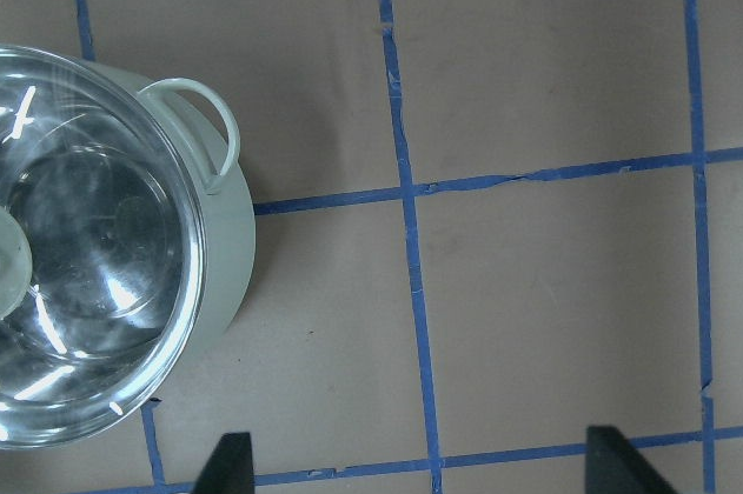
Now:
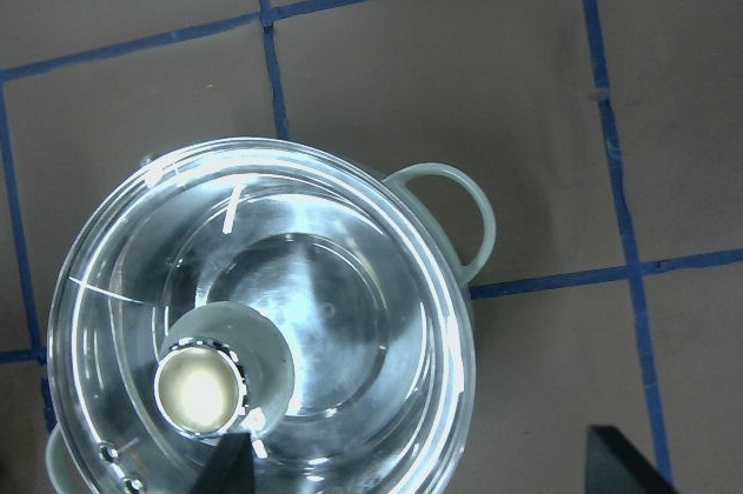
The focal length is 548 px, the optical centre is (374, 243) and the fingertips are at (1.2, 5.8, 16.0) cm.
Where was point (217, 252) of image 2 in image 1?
[9, 158]
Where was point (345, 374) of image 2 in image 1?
[134, 280]
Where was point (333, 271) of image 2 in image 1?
[124, 183]
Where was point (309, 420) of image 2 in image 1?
[94, 319]
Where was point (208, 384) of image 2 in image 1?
out of view
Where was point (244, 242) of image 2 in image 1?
[35, 151]
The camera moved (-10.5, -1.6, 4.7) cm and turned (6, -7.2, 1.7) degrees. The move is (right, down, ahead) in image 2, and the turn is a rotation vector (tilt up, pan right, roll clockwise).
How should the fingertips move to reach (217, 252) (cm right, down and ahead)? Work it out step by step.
Same point in image 1: (9, 158)
Lens distortion: small
With the camera's turn undone = (9, 158) rotated by (-6, 7.2, -1.7) degrees = (103, 229)
Shift in x = 103 - 217 = -114 px
Pixels from centre = 103 - 374 = -271 px
Depth = (focal length * move right - pixels from centre * move ahead) / shift = (548 * (-10.5) - (-271) * 4.7) / (-114) = (-5754 - (-1273.7)) / (-114) = -4480.3 / (-114) = 39.3 cm
Right of the camera = (x - centre x) * depth / focal length = (217 - 374) * 39.3 / 548 = -11.3 cm
Down from the camera = (y - centre y) * depth / focal length = (252 - 243) * 39.3 / 548 = 0.6 cm
Offset = (right, down, depth) - fingertips = (-11.3, 0.6, 39.3) - (1.2, 5.8, 16.0) = (-12.5, -5.2, 23.3) cm
Is that point where the fingertips would close? no
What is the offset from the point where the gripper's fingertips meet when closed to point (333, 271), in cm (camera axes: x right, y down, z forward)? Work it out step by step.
Same point in image 1: (124, 183)
Lens distortion: small
With the camera's turn undone = (124, 183) rotated by (-6, 7.2, -1.7) degrees = (203, 248)
Shift in x = 203 - 333 = -130 px
Pixels from centre = 203 - 374 = -171 px
Depth = (focal length * move right - pixels from centre * move ahead) / shift = (548 * (-10.5) - (-171) * 4.7) / (-130) = (-5754 - (-803.7)) / (-130) = -4950.3 / (-130) = 38.1 cm
Right of the camera = (x - centre x) * depth / focal length = (333 - 374) * 38.1 / 548 = -2.9 cm
Down from the camera = (y - centre y) * depth / focal length = (271 - 243) * 38.1 / 548 = 1.9 cm
Offset = (right, down, depth) - fingertips = (-2.9, 1.9, 38.1) - (1.2, 5.8, 16.0) = (-4.1, -3.9, 22.1) cm
Is that point where the fingertips would close? no
